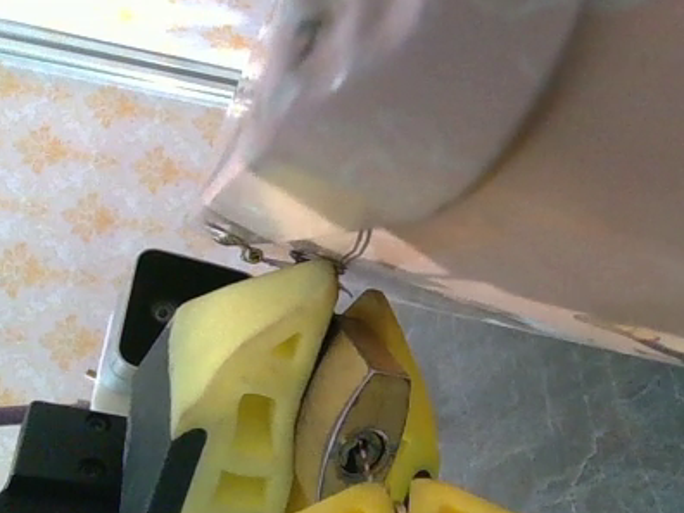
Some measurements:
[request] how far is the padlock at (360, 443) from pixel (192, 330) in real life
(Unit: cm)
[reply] Roughly 4.0 cm.
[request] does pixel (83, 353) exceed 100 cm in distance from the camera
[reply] No.
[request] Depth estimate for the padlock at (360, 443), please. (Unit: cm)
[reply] Roughly 12.0 cm.
